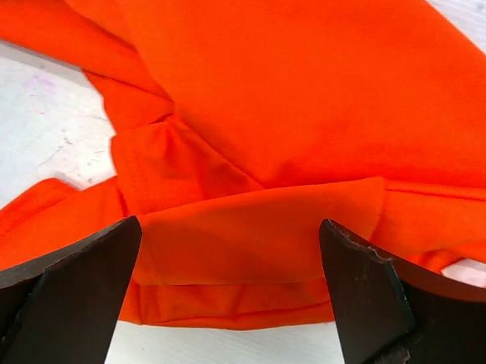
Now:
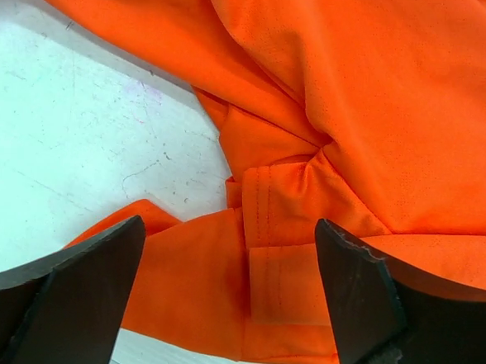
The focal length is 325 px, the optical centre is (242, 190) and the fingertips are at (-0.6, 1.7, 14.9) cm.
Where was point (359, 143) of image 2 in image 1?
[203, 93]
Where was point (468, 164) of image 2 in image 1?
[326, 101]
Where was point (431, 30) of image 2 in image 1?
out of view
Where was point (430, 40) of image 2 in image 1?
out of view
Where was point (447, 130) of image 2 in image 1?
[300, 67]
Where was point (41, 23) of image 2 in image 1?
out of view
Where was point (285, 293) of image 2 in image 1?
[167, 254]
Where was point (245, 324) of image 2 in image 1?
[140, 289]
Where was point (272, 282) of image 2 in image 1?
[156, 246]
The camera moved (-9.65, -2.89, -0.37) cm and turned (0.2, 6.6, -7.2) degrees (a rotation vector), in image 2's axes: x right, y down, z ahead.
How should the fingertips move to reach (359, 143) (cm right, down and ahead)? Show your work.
Match in image 1: (203, 93)
Lens distortion: small
Corrected for the turn = (203, 93) rotated by (-0.2, -6.6, 7.2) degrees = (177, 86)
Shift in x = 177 − 359 = -182 px
Pixels from centre = 177 − 242 = -65 px
Depth = (focal length × move right − pixels from centre × move ahead) / shift = (325 × (-9.65) − (-65) × (-0.37)) / (-182) = (-3136.25 − 24.05) / (-182) = -3160.3 / (-182) = 17.4 cm
Right of the camera = (x − centre x) × depth / focal length = (359 − 242) × 17.4 / 325 = 6.3 cm
Down from the camera = (y − centre y) × depth / focal length = (143 − 190) × 17.4 / 325 = -2.5 cm
From the fingertips = (right, down, depth) − fingertips = (6.3, -2.5, 17.4) − (-0.6, 1.7, 14.9) = (6.9, -4.2, 2.5) cm
Between the fingers? no
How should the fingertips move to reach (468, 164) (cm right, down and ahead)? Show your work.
Match in image 1: (326, 101)
Lens distortion: small
Corrected for the turn = (326, 101) rotated by (-0.2, -6.6, 7.2) degrees = (297, 113)
Shift in x = 297 − 468 = -171 px
Pixels from centre = 297 − 242 = 55 px
Depth = (focal length × move right − pixels from centre × move ahead) / shift = (325 × (-9.65) − 55 × (-0.37)) / (-171) = (-3136.25 − (-20.35)) / (-171) = -3115.9 / (-171) = 18.2 cm
Right of the camera ≈ 12.8 cm
Down from the camera ≈ -1.5 cm
From the fingertips = (right, down, depth) − fingertips = (12.8, -1.5, 18.2) − (-0.6, 1.7, 14.9) = (13.4, -3.2, 3.3) cm
Between the fingers? no
